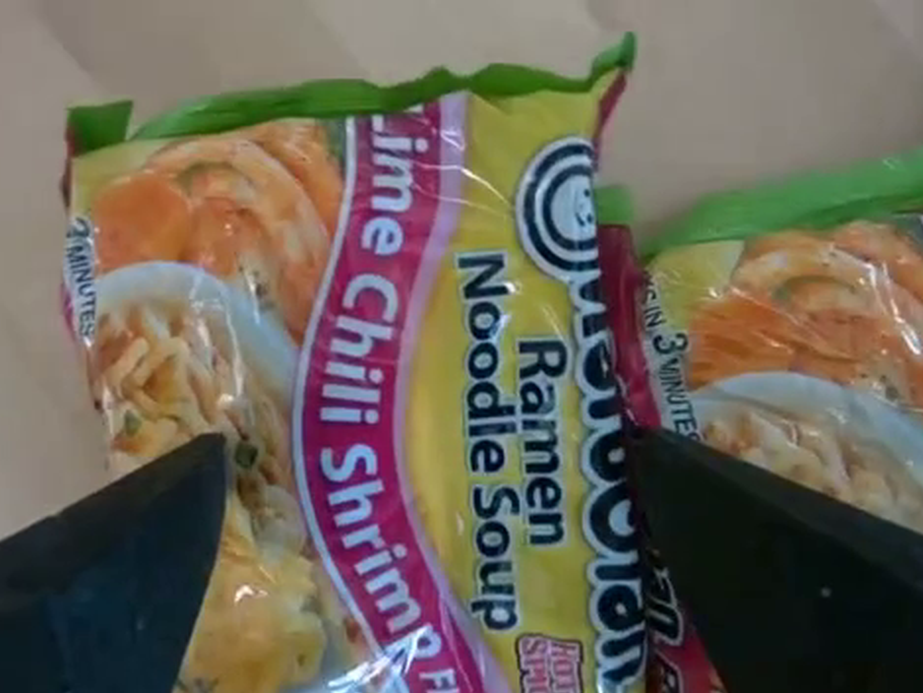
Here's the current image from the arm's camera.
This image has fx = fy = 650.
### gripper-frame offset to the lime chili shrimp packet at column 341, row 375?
1.7 cm left, 1.6 cm up, 0.1 cm forward.

